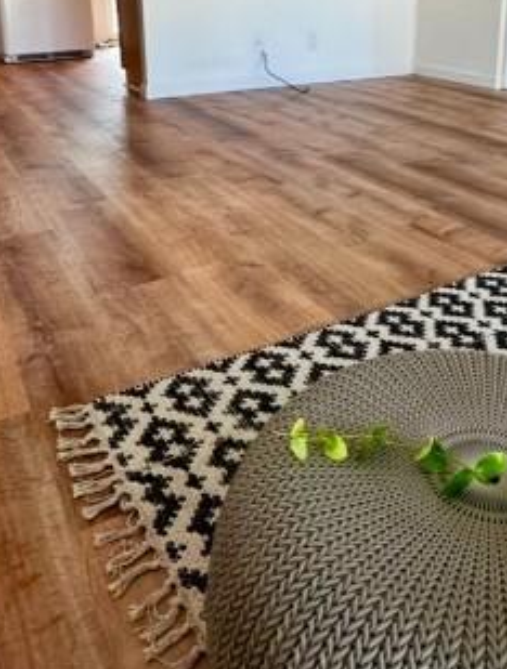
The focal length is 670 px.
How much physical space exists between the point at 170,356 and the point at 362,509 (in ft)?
2.58

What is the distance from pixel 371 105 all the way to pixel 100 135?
4.57ft

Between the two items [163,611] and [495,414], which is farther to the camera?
[163,611]

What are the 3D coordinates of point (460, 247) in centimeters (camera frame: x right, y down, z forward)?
(53, -23, 171)

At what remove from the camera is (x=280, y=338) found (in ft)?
4.49

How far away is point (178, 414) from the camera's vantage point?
1.18 meters

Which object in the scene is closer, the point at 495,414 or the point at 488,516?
the point at 488,516

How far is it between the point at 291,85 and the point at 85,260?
8.24 ft

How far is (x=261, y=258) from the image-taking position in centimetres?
171

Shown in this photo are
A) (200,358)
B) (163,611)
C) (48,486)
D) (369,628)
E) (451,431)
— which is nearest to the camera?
(369,628)

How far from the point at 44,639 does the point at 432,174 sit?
184 cm

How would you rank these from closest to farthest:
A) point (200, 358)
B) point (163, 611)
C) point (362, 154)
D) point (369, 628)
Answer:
point (369, 628) → point (163, 611) → point (200, 358) → point (362, 154)

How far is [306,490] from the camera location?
2.06ft

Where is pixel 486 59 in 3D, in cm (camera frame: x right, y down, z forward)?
(135, -158, 356)

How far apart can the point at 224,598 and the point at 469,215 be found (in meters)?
1.54

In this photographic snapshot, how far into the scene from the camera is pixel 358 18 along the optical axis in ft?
12.4

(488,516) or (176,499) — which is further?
(176,499)

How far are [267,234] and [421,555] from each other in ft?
4.47

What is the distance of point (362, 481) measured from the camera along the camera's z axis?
624 mm

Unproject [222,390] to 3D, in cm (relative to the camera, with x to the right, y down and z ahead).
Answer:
(-5, 8, 123)

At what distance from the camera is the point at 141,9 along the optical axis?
325cm

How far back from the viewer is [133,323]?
1.45 metres

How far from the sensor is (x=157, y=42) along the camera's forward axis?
11.0 ft
